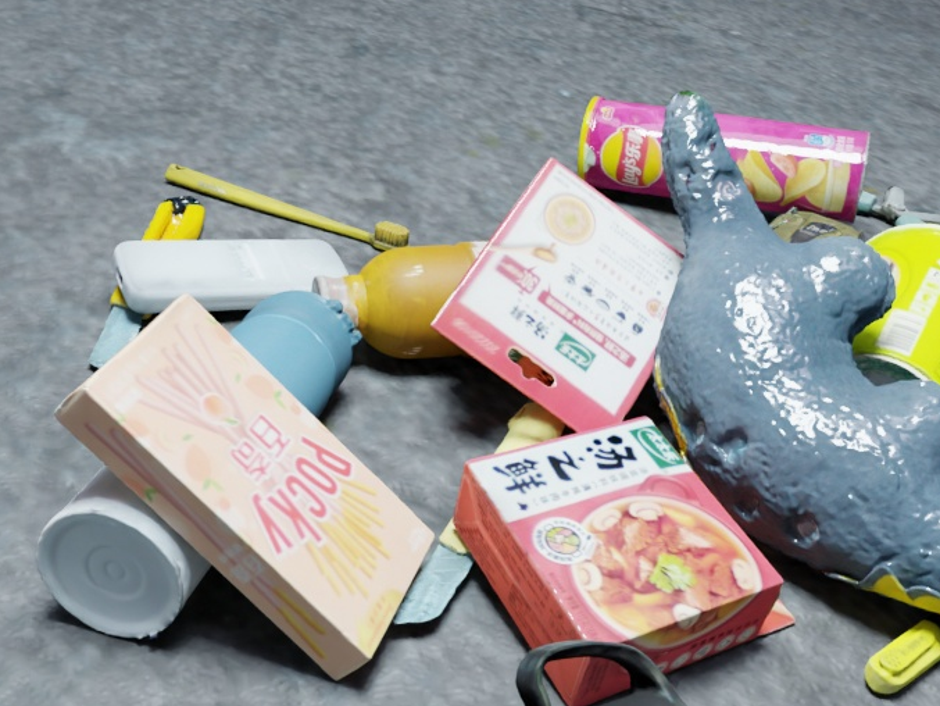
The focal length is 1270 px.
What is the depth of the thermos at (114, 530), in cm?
60.2
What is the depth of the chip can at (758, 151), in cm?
96.3
